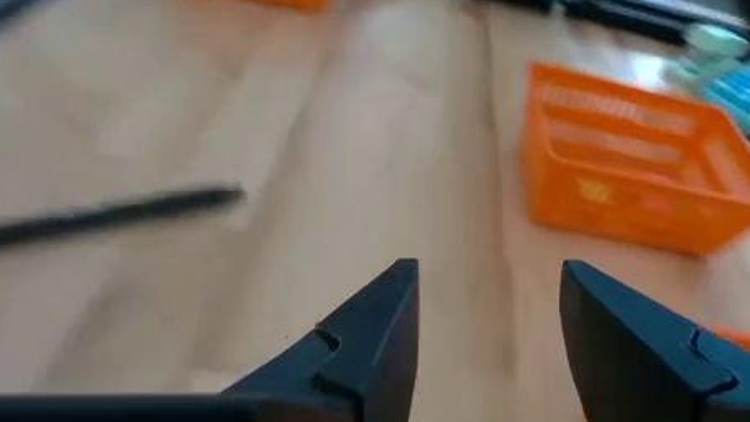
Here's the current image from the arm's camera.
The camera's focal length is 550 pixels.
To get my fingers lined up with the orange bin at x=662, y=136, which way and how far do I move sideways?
15 cm right

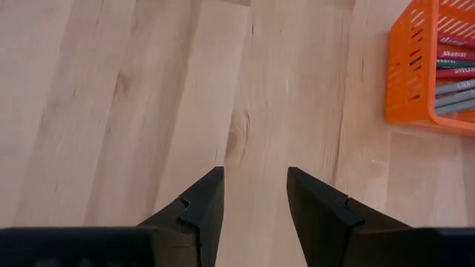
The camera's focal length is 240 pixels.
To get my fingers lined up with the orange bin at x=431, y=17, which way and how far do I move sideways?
12 cm right

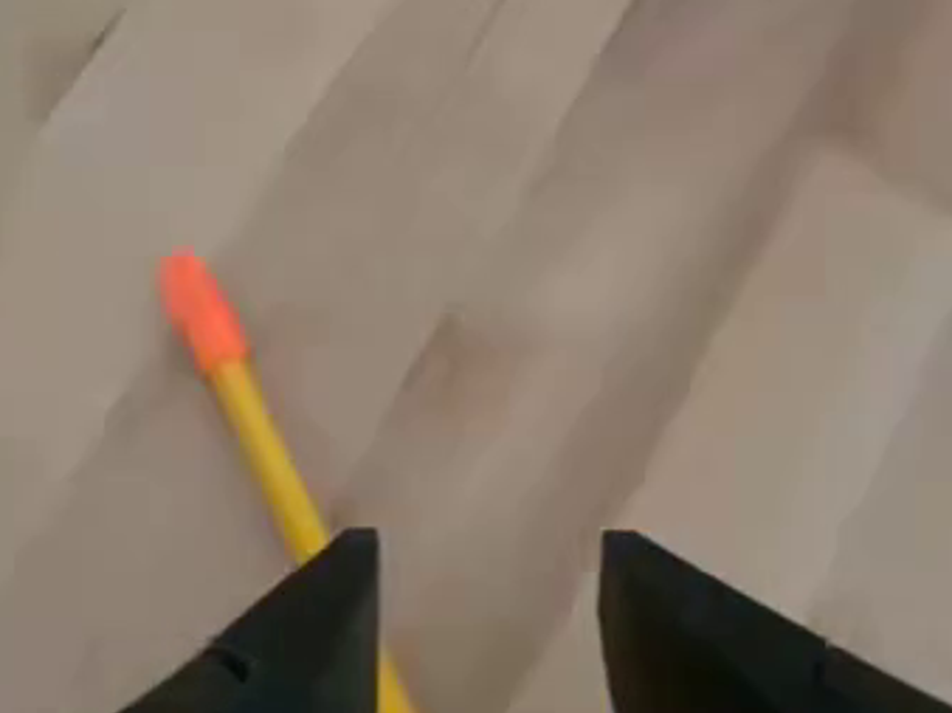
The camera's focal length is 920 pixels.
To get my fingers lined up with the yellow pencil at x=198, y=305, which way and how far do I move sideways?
5 cm left

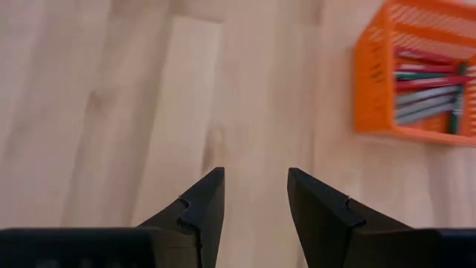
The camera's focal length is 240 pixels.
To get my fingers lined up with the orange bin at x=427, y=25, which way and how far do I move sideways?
15 cm right

